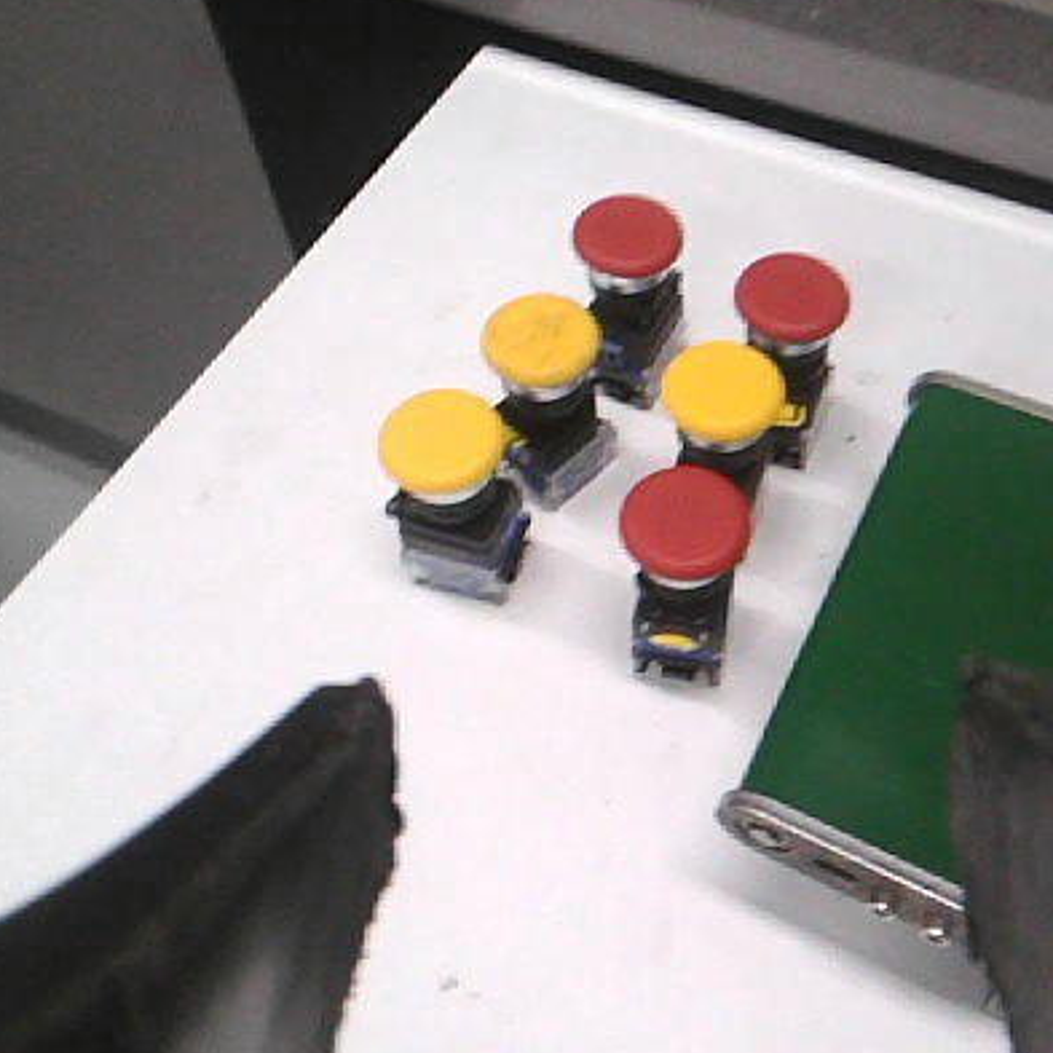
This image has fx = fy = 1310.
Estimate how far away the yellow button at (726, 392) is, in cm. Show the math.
True span ≈ 3.7 cm
Endpoints: (665, 392), (786, 392)
Span in pixels = 786 − 665 = 121 px
Distance = focal length × true span ÷ span in pixels = 1310 × 3.7 ÷ 121 = 40.1 cm
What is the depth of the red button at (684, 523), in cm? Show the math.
True span ≈ 3.7 cm
Endpoints: (620, 523), (751, 523)
Span in pixels = 751 − 620 = 131 px
Distance = focal length × true span ÷ span in pixels = 1310 × 3.7 ÷ 131 = 37.0 cm
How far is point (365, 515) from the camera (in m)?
0.46
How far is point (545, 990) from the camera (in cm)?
37.0
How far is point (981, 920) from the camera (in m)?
0.11
